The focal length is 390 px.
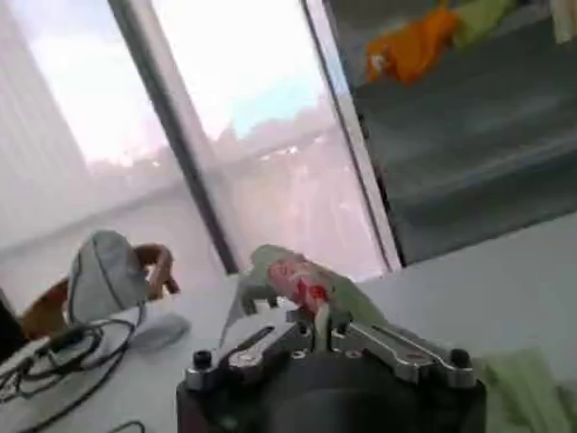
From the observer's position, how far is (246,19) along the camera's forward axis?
150.2 centimetres

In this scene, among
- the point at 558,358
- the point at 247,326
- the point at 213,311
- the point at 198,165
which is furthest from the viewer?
the point at 198,165

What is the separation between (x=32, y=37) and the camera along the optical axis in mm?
1587

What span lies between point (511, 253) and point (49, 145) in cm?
184.9

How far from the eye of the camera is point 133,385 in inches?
22.47

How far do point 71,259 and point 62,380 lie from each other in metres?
1.396

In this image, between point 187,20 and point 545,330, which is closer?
point 545,330

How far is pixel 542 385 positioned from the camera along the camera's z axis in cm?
32.7

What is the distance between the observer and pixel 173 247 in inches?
73.19

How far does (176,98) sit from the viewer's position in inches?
64.12

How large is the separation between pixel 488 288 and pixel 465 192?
1.068 metres

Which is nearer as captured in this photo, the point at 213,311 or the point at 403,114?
the point at 213,311

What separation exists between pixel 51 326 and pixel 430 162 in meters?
1.455

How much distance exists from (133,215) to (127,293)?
52.0cm

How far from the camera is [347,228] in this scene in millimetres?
1721

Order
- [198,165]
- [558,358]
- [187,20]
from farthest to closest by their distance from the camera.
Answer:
[198,165] > [187,20] > [558,358]

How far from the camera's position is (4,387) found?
726mm

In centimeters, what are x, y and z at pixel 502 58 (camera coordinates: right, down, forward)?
(73.7, -54.4, 132.1)

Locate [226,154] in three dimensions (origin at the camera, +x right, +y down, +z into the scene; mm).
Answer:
(-268, -266, 1686)

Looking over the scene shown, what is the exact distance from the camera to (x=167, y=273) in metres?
1.373

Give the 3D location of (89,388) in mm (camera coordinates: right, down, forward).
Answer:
(-307, 267, 598)

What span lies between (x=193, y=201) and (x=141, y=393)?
50.96 inches
